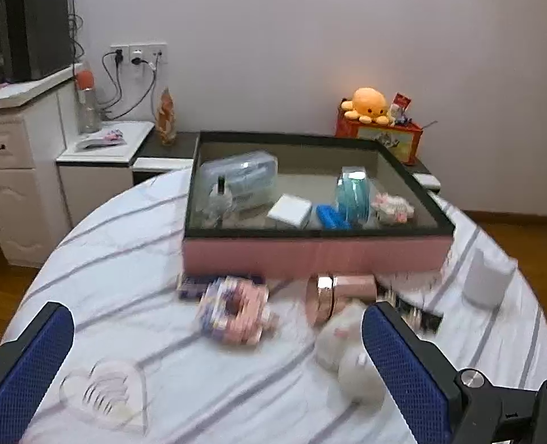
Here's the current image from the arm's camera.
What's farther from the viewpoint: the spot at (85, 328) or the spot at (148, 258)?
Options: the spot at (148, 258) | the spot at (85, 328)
the spot at (148, 258)
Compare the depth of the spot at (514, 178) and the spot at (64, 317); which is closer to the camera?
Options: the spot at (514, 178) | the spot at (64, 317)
the spot at (64, 317)
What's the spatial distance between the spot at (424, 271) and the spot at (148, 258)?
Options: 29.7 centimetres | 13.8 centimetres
29.7 centimetres
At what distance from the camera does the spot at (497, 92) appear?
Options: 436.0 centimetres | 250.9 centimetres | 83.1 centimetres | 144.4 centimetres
144.4 centimetres
